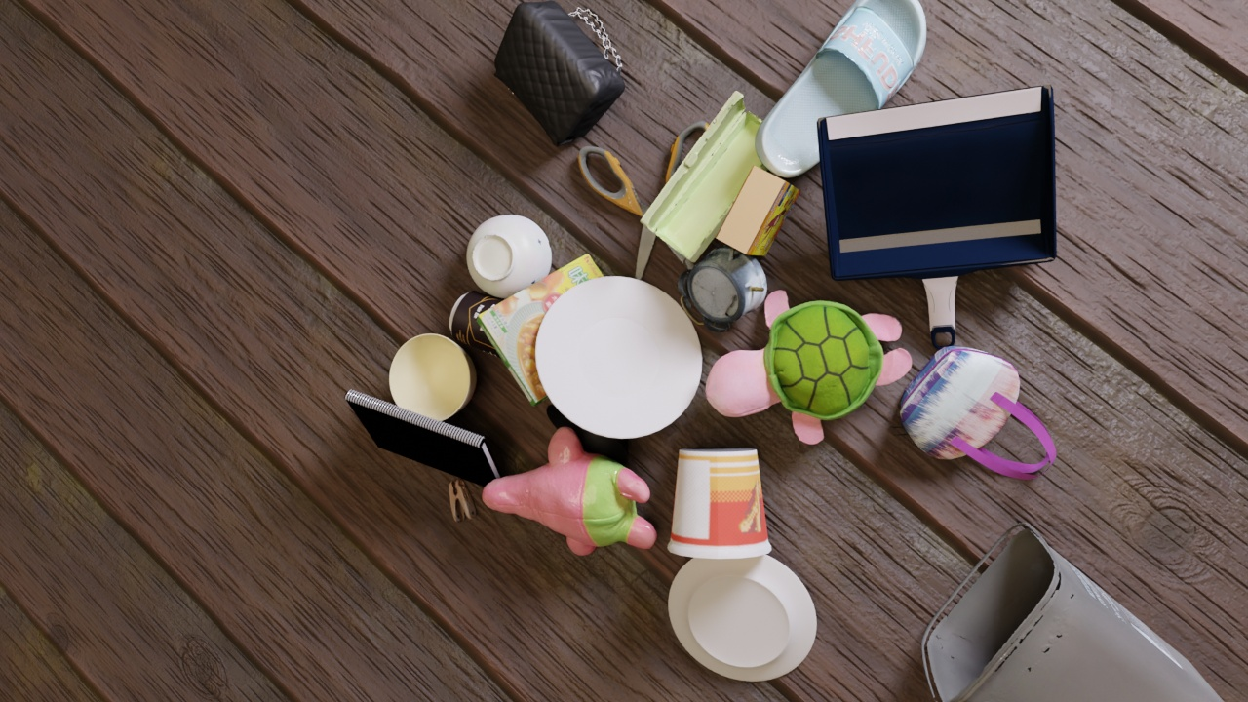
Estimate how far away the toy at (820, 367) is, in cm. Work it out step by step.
Opposite edges: (705, 390), (910, 357)
Real size: about 24.5 cm
Size in the image = sqrt((910 - 705)^2 + (390 - 357)^2) = 208 px
Focal length: about 890 px
Distance = focal length * real size / size in the image = 890 * 24.5 / 208 = 104.8 cm
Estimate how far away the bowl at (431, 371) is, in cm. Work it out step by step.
Opposite edges: (388, 376), (476, 376)
Real size: about 11.9 cm
Size in the image = 476 - 388 = 88 px
Distance = focal length * real size / size in the image = 890 * 11.9 / 88 = 120.4 cm
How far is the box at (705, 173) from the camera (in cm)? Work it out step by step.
Opposite edges: (753, 115), (640, 278)
Real size: about 23.5 cm
Size in the image = sqrt((753 - 640)^2 + (278 - 115)^2) = 198 px
Distance = focal length * real size / size in the image = 890 * 23.5 / 198 = 105.6 cm
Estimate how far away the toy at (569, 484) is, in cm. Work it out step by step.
Opposite edges: (512, 475), (649, 548)
Real size: about 20.2 cm
Size in the image = sqrt((649 - 512)^2 + (548 - 475)^2) = 155 px
Distance = focal length * real size / size in the image = 890 * 20.2 / 155 = 116.0 cm
